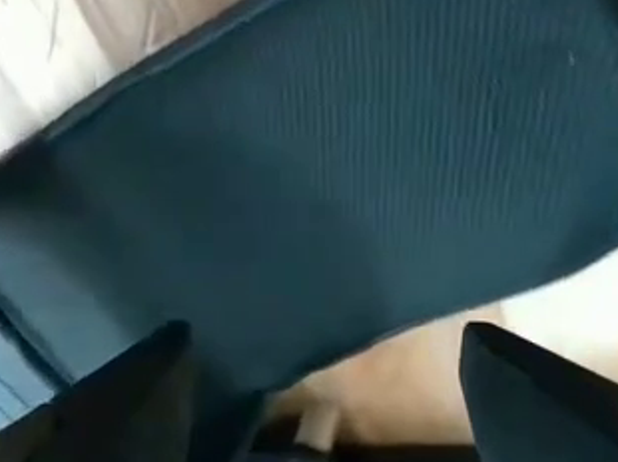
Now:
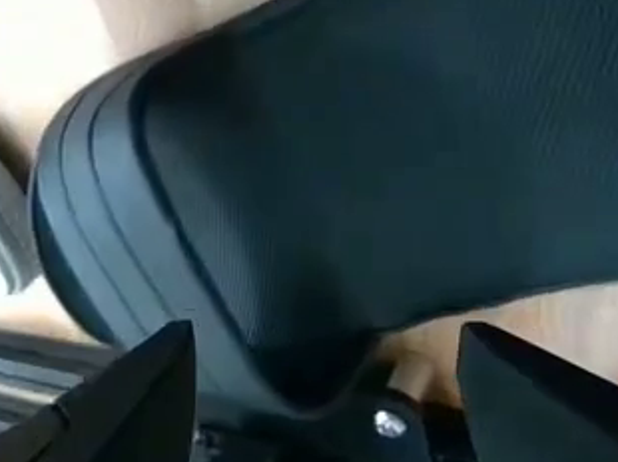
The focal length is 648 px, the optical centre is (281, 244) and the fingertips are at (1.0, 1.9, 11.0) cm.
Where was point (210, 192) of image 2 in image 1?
[75, 287]
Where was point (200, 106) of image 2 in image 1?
[33, 211]
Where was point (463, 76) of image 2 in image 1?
[270, 146]
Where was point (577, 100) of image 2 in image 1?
[377, 152]
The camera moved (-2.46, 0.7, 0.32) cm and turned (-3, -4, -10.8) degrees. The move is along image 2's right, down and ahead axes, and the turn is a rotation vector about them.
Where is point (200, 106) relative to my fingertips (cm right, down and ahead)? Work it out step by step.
Same point in image 1: (33, 211)
Lens distortion: small
With the camera's turn undone = (33, 211) rotated by (3, 4, 10.8) degrees = (96, 137)
Shift in x = 96 − 200 = -104 px
Pixels from centre = 96 − 281 = -185 px
Depth = (focal length × move right − pixels from centre × move ahead) / shift = (648 × (-2.46) − (-185) × 0.32) / (-104) = (-1594.08 − (-59.2)) / (-104) = -1534.88 / (-104) = 14.8 cm
Right of the camera = (x − centre x) × depth / focal length = (200 − 281) × 14.8 / 648 = -1.8 cm
Down from the camera = (y − centre y) × depth / focal length = (106 − 244) × 14.8 / 648 = -3.2 cm
From the fingertips = (right, down, depth) − fingertips = (-1.8, -3.2, 14.8) − (1.0, 1.9, 11.0) = (-2.8, -5.1, 3.8) cm
Is that point where the fingertips would close? no
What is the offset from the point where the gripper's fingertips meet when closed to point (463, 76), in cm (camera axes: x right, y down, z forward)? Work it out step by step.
Same point in image 1: (270, 146)
Lens distortion: small
With the camera's turn undone = (270, 146) rotated by (3, 4, 10.8) degrees = (337, 115)
Shift in x = 337 − 463 = -126 px
Pixels from centre = 337 − 281 = 56 px
Depth = (focal length × move right − pixels from centre × move ahead) / shift = (648 × (-2.46) − 56 × 0.32) / (-126) = (-1594.08 − 17.92) / (-126) = -1612 / (-126) = 12.8 cm
Right of the camera = (x − centre x) × depth / focal length = (463 − 281) × 12.8 / 648 = 3.6 cm
Down from the camera = (y − centre y) × depth / focal length = (76 − 244) × 12.8 / 648 = -3.3 cm
From the fingertips = (right, down, depth) − fingertips = (3.6, -3.3, 12.8) − (1.0, 1.9, 11.0) = (2.6, -5.2, 1.8) cm
Is that point where the fingertips would close? no
